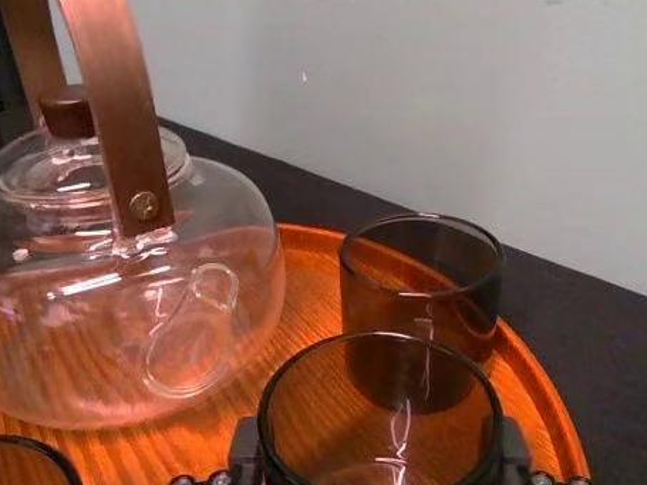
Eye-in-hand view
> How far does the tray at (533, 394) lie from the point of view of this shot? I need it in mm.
220 millimetres.
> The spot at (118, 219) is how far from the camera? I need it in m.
0.194 metres.
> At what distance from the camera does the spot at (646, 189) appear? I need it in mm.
287 millimetres.
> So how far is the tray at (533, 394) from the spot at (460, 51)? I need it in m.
0.219 metres.
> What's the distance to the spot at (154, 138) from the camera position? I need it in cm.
18.9 centimetres.
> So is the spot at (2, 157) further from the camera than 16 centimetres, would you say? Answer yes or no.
Yes.
